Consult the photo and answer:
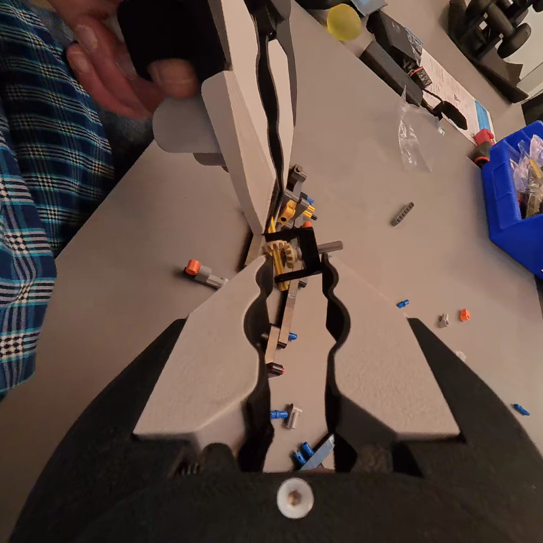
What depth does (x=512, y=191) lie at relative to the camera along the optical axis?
0.444 m

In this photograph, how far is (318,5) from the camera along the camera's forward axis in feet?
1.506

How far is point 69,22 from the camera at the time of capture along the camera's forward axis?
0.174 meters

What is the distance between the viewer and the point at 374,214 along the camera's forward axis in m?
0.348

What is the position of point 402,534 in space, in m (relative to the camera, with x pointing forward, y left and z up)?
(0.042, -0.020, -0.039)

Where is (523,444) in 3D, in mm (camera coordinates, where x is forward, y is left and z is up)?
(55, -51, -35)

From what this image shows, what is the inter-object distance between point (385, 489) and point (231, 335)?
0.174ft

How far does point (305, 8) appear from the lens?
18.60 inches

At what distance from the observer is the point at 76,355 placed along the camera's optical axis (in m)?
0.177

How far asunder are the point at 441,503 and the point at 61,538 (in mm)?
60

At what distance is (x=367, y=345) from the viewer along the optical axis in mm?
81

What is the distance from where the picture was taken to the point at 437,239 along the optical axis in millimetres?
391

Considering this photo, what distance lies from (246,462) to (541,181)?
584 millimetres

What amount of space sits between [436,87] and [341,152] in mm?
472

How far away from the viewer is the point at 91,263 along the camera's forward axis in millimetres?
199

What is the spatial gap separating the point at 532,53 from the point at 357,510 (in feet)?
19.181

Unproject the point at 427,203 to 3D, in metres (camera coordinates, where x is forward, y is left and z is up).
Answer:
(0.415, -0.223, 0.094)

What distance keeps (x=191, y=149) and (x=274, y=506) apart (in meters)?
0.146
